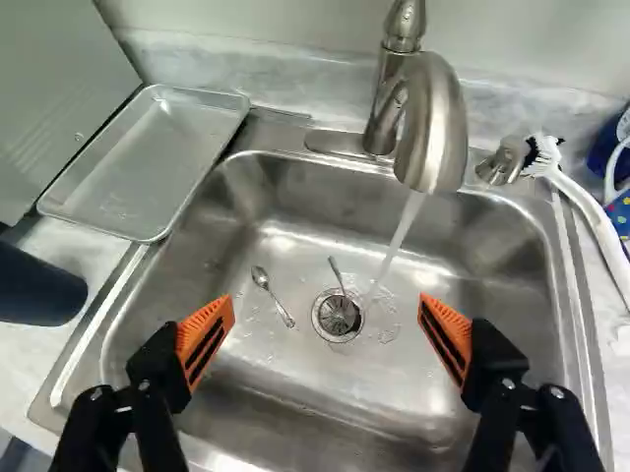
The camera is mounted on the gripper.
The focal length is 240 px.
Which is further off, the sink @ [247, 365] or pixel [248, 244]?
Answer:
pixel [248, 244]
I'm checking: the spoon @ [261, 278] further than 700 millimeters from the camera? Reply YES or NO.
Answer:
NO
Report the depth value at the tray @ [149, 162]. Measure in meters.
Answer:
0.410 meters
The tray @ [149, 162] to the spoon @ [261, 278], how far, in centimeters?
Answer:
30.0 centimeters
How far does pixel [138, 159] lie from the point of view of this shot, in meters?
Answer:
0.413 meters
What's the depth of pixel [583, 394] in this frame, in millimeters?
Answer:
253 millimeters
